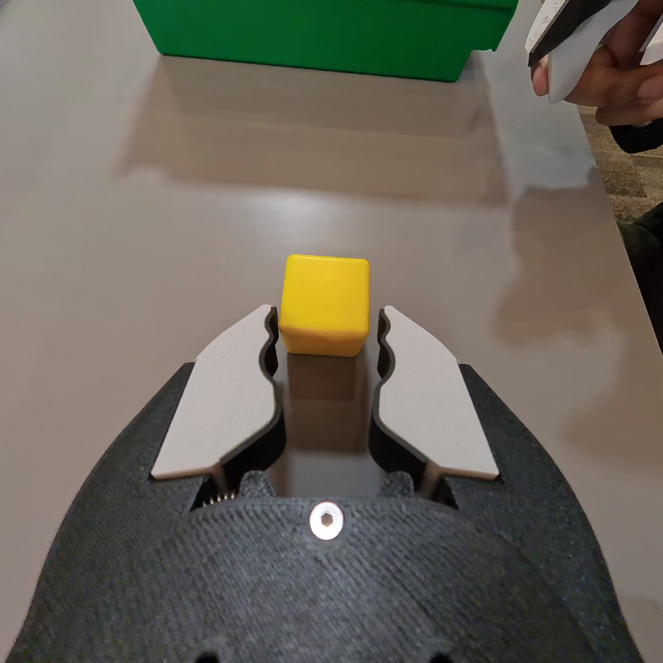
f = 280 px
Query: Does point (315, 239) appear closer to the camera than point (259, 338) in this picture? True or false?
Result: False
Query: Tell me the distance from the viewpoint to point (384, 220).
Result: Roughly 19.9 centimeters
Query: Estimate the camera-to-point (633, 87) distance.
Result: Roughly 16.1 centimeters
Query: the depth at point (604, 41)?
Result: Roughly 17.1 centimeters
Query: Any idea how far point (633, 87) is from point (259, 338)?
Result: Roughly 25.4 centimeters
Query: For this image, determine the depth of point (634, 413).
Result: Roughly 16.3 centimeters
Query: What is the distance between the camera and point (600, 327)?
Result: Roughly 18.0 centimeters
